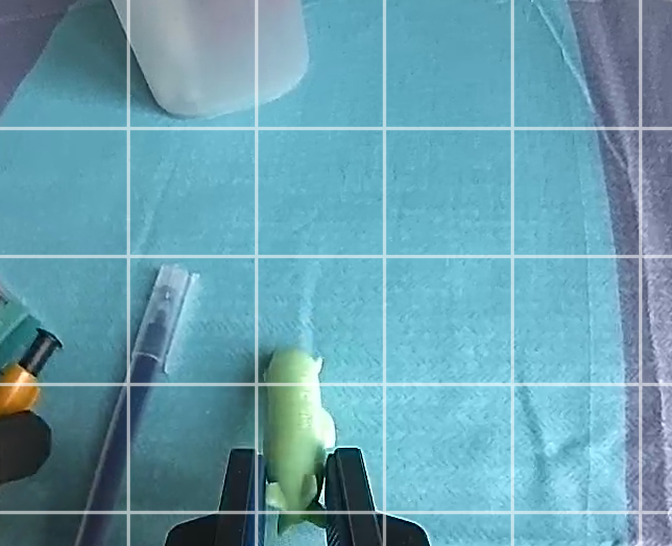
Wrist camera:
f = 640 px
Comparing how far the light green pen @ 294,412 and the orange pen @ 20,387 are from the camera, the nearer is the light green pen.
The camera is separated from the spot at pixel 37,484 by 0.161 m.
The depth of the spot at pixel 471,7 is 0.260 m.
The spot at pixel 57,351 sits 0.186 m from the camera.
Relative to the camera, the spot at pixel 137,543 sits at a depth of 0.149 m.
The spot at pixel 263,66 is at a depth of 0.228 m.
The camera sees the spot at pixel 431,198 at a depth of 0.204 m.
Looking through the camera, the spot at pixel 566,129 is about 0.214 m away.
